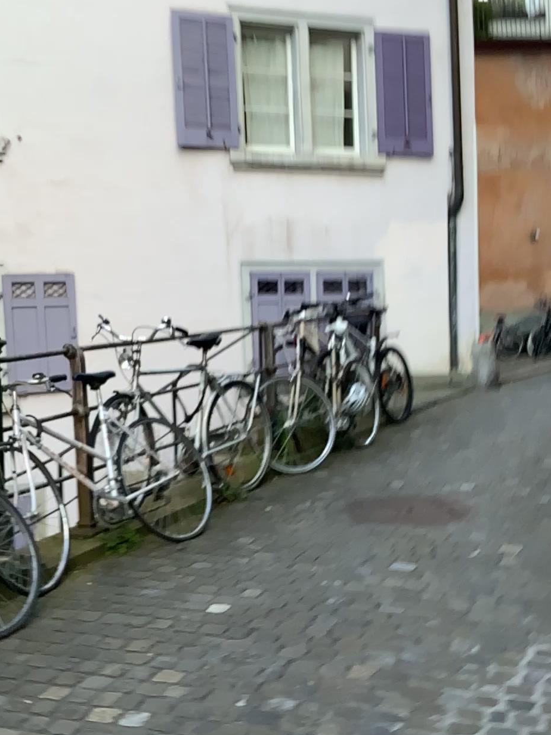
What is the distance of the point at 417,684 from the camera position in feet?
9.90

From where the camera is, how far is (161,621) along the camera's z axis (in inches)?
142

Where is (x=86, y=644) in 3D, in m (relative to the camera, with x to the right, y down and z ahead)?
(-0.68, 0.99, 3.40)

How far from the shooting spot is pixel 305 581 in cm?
404

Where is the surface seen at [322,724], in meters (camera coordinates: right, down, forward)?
(0.14, 1.03, 2.76)

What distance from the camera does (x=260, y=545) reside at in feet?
15.1

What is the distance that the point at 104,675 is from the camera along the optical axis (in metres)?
3.13

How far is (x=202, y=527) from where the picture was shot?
4942 mm

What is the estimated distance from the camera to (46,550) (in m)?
4.46

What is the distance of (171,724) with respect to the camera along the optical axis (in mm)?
2775

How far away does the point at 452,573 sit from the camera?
4.10 meters
